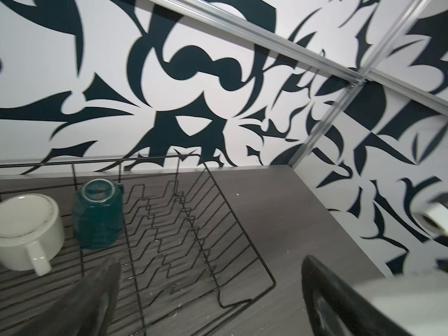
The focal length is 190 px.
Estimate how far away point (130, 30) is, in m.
0.362
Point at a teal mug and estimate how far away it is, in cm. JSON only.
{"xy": [97, 215], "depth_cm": 29.7}
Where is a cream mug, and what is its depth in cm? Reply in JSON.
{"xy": [20, 229], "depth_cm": 25.7}
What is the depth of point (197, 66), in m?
0.462
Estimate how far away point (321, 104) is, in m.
0.759
